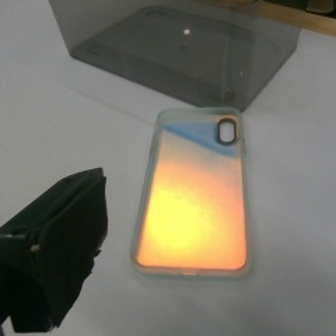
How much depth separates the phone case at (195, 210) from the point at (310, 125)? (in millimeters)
43
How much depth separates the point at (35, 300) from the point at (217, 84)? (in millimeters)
183
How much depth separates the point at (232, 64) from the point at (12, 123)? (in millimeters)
61
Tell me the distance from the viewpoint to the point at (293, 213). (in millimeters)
202
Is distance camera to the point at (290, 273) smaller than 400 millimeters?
yes
